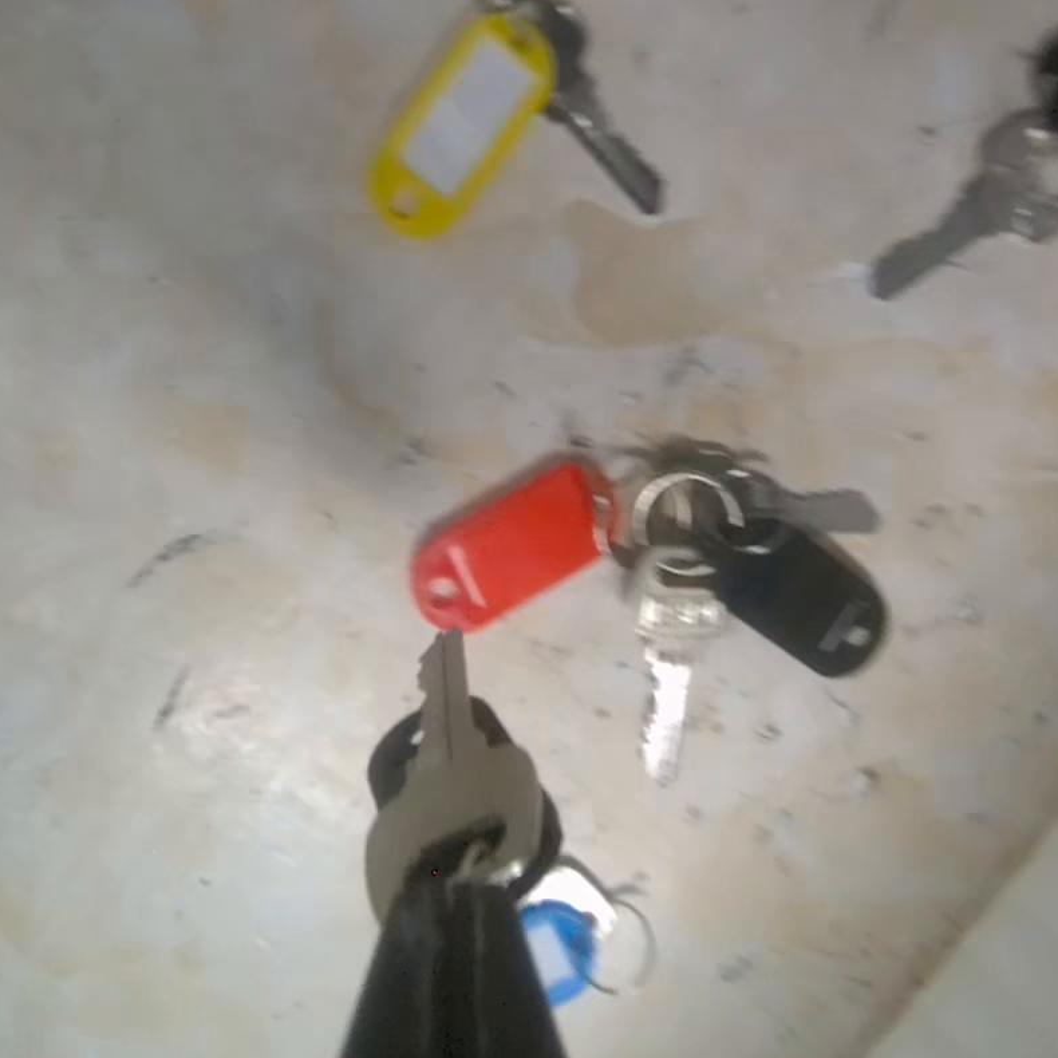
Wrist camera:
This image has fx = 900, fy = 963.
**10 mm of clearance, enough for the red tag at (528,536)?**
No.

**The red tag at (528,536): how long? (in mm)**
48

